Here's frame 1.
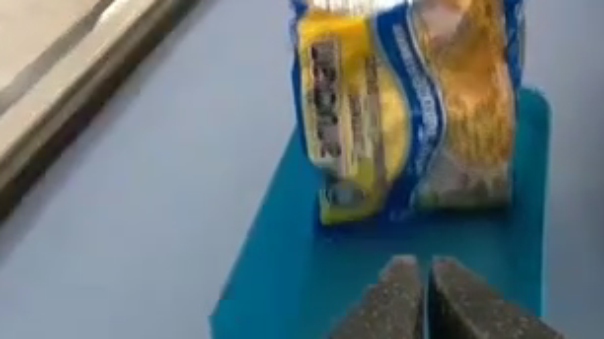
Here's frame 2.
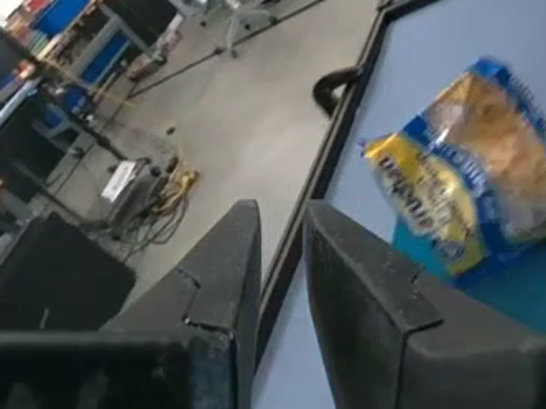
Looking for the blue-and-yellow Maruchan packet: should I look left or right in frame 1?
Right.

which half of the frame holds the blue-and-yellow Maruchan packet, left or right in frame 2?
Right.

